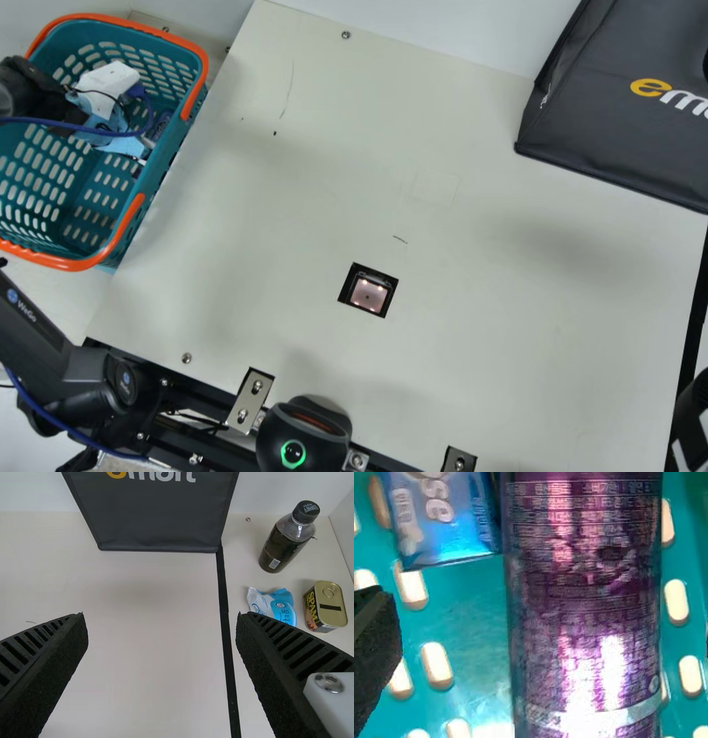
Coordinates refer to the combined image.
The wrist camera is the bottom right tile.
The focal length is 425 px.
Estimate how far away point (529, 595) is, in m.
0.127
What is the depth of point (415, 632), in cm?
17.9
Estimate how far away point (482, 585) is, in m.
0.179
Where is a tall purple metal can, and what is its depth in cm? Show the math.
Position in the image: (584, 557)
Endpoints: (503, 547), (659, 546)
Apparent span = √((659 − 503)² + (547 − 546)²) = 156 px
Real span ≈ 4.8 cm
Depth = focal length × real span ÷ apparent span = 425 × 4.8 ÷ 156 = 13.1 cm
